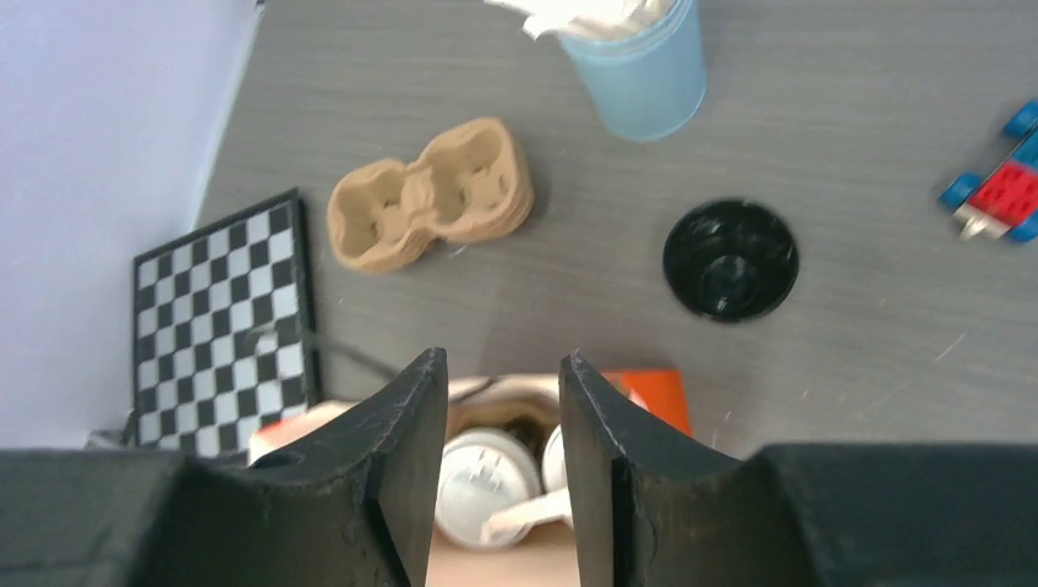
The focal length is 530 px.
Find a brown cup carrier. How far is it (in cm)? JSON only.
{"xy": [455, 198], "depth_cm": 53.3}
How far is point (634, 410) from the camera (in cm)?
9.9
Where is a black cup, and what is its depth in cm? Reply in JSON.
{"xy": [730, 250], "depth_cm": 43.4}
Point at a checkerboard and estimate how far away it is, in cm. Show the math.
Pixel: (225, 379)
Endpoints: (211, 225), (230, 454)
Size in the image = sqrt((230 - 211)^2 + (454 - 225)^2) = 230 px
True size: about 29.9 cm
Depth = focal length * true size / size in the image = 530 * 29.9 / 230 = 68.9 cm
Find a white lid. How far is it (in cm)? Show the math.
Pixel: (487, 467)
Endpoints: (480, 548), (496, 430)
Size in the image = sqrt((496 - 480)^2 + (548 - 430)^2) = 119 px
True size: about 8.6 cm
Depth = focal length * true size / size in the image = 530 * 8.6 / 119 = 38.3 cm
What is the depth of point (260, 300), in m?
0.644
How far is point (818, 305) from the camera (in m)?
0.431
